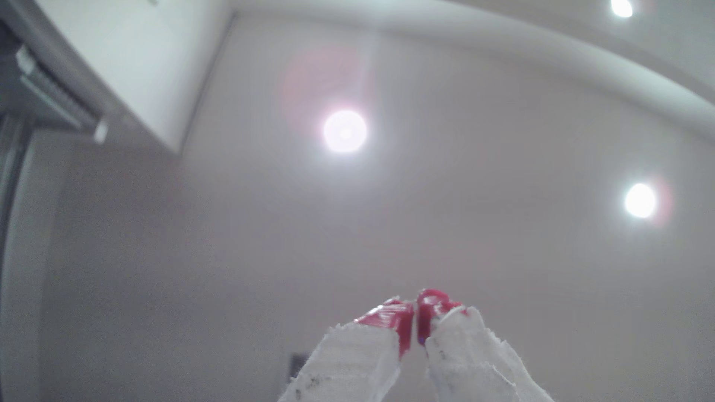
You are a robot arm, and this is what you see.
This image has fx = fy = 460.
Question: how far the point at 692,62 from the point at 242,125
In feet, please.
Answer: 7.0 ft

Question: Is the separation between the point at 692,62 and the camera under 4 ft?
Answer: no

Question: Report the depth value at the point at 466,103. In feet, please.
Answer: 5.9 ft

Question: Between the point at 530,108 and the point at 542,360, which is at greater depth?
Answer: the point at 530,108

Question: Find the distance between the point at 242,125 and the camera. In feet, please.
Answer: 5.7 ft

Question: Need depth of the point at 355,133 from the camera. In feet, please.
Answer: 5.8 ft

Question: What is the true 3D distance from the point at 466,103 to the point at 542,360 in feet?
Answer: 3.5 ft

Question: I want to know how far the point at 343,191 is from the camera. In feet, please.
Answer: 5.6 ft

